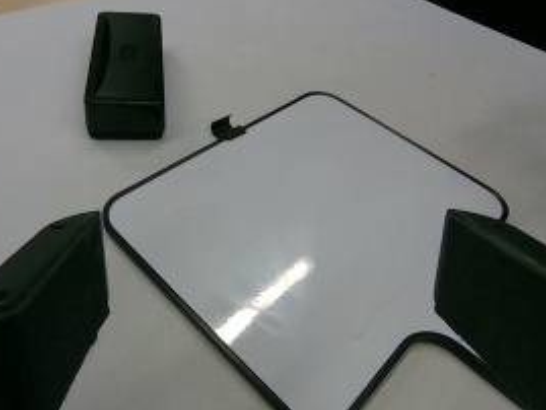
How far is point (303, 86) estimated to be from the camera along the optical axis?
1.182 feet

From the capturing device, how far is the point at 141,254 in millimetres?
218

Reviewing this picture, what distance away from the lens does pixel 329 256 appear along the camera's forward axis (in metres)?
0.238

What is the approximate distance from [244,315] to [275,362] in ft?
0.084

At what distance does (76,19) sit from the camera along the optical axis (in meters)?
0.375

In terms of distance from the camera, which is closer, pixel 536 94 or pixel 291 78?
pixel 291 78

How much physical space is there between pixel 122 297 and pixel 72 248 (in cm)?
13.5

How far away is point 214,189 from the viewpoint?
0.258 m

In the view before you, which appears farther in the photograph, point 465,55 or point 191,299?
point 465,55

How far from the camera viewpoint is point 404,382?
202 millimetres

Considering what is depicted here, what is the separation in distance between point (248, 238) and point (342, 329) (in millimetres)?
67

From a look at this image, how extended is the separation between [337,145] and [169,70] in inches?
5.82

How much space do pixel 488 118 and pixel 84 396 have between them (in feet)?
1.173

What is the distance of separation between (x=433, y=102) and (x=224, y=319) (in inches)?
10.77

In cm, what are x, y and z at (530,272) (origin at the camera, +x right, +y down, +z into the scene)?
(4.2, 1.1, 7.6)

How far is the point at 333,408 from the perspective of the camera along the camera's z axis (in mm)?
184

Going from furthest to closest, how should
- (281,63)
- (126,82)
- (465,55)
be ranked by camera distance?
(465,55)
(281,63)
(126,82)

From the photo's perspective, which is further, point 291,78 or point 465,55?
point 465,55

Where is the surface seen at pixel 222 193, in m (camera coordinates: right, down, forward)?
(-0.030, -0.007, 0.257)

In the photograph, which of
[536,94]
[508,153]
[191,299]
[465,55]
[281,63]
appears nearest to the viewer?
[191,299]

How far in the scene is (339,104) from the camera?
0.342 m

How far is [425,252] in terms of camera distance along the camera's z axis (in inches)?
9.89

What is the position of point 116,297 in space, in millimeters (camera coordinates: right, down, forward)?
(-74, 44, 203)
